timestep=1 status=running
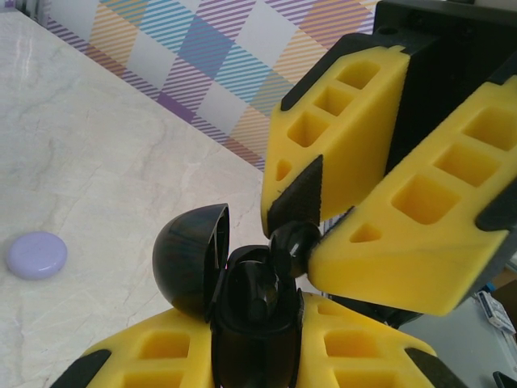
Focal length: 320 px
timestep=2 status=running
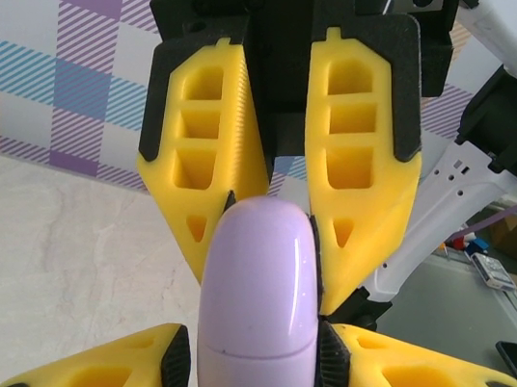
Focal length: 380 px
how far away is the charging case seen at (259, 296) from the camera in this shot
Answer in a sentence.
The camera is separated from the charging case seen at (259, 296) by 6.3 centimetres.
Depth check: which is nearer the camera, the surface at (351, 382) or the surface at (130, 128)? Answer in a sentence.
The nearer to the camera, of the surface at (351, 382) and the surface at (130, 128), is the surface at (351, 382).
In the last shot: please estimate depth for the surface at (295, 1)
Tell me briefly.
The surface at (295, 1) sits 11.0 centimetres from the camera.
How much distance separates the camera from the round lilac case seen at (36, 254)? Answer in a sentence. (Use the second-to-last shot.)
Seen from the camera, the round lilac case seen at (36, 254) lies at a depth of 30.1 centimetres.
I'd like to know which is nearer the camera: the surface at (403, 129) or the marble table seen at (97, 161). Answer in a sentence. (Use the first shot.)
Comparing the surface at (403, 129) with the marble table seen at (97, 161), the nearer to the camera is the surface at (403, 129).
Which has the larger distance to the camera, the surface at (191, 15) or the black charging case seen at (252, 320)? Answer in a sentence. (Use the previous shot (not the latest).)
Between the surface at (191, 15) and the black charging case seen at (252, 320), the greater distance from the camera belongs to the surface at (191, 15).
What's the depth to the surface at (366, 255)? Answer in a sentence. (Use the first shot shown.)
Looking through the camera, the surface at (366, 255) is about 6.7 centimetres away.
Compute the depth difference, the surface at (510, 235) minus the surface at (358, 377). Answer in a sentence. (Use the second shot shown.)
The extra depth of the surface at (510, 235) over the surface at (358, 377) is 284.3 centimetres.
